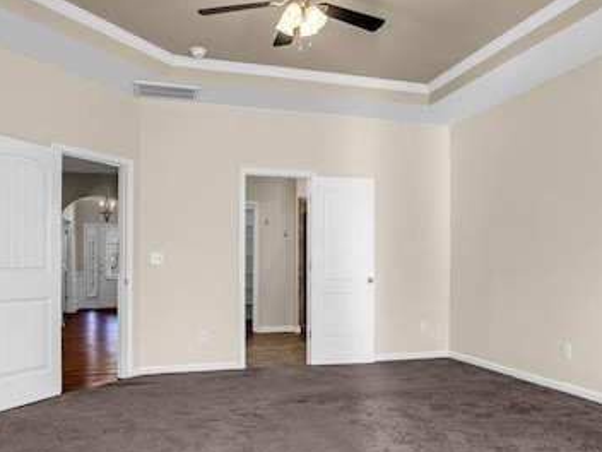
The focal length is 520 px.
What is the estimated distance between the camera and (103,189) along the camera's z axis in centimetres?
1096

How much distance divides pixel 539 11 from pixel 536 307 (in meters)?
2.49

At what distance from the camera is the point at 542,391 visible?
4.38 meters

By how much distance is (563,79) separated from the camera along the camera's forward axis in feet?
15.2

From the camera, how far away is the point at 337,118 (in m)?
5.97

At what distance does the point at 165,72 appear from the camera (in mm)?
5021

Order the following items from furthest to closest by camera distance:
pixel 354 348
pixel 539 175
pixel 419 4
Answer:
pixel 354 348
pixel 539 175
pixel 419 4

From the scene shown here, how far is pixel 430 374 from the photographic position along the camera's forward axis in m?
5.13

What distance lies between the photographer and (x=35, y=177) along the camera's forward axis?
4282 millimetres

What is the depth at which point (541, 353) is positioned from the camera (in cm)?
466

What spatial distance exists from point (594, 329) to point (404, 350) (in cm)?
225

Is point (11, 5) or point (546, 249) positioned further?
point (546, 249)

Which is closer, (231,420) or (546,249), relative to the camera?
(231,420)

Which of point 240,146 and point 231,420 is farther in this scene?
point 240,146

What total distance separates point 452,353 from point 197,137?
3766 mm

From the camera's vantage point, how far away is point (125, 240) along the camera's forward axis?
511cm

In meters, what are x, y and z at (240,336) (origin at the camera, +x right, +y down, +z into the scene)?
(-0.64, 1.19, 5.50)

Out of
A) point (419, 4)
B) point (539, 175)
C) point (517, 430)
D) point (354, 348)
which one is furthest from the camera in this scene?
point (354, 348)

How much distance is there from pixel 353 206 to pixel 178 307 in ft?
7.25

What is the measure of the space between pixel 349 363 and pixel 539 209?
8.29 feet

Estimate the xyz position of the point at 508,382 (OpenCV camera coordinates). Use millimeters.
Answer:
(1950, 1472, 4713)

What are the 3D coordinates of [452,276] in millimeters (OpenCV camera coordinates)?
(1803, 615, 6117)

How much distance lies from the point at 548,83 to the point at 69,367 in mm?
5582
